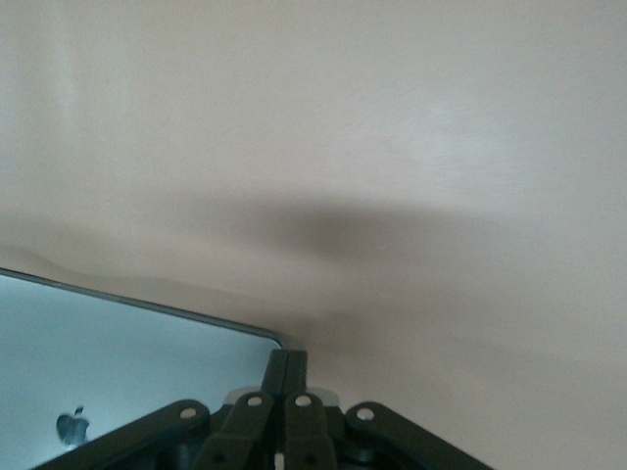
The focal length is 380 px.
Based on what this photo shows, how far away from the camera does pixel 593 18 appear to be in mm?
199

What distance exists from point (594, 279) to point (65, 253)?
34.9 cm

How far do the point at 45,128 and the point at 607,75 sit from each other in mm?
352

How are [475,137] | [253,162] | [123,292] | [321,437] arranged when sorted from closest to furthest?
[321,437] < [475,137] < [253,162] < [123,292]

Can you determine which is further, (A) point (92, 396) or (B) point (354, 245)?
(A) point (92, 396)

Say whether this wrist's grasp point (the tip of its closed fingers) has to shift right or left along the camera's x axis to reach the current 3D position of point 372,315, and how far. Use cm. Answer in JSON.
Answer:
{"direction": "right", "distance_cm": 4.7}

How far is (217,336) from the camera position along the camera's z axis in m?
0.253

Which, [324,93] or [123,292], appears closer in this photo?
[324,93]

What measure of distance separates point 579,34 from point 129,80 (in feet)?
0.881

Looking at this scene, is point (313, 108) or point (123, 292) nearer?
point (313, 108)

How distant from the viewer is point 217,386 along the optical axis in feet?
0.851

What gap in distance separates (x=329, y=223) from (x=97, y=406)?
222mm

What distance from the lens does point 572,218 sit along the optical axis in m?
0.214

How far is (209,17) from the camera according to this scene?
0.769 feet

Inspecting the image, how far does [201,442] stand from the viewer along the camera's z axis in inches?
4.15

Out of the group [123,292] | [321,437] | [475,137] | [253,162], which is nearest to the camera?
[321,437]

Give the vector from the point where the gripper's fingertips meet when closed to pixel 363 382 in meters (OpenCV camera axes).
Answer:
(0.042, 0.036, 0.085)

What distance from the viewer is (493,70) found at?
0.692ft

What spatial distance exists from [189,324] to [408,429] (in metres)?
0.189

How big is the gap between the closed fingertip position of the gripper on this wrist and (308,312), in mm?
86

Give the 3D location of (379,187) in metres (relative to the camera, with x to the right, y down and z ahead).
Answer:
(0.039, -0.030, 0.230)

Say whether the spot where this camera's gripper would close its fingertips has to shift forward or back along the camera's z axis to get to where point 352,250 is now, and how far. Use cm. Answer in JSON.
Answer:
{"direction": "forward", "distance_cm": 7.5}

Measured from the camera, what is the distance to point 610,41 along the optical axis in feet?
0.654

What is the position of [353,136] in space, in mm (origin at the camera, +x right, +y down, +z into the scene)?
(22, -60, 229)

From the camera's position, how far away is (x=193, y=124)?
0.245 meters

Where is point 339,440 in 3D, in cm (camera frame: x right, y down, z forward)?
(0.7, 5.8, 10.8)

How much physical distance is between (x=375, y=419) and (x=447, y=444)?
0.77 inches
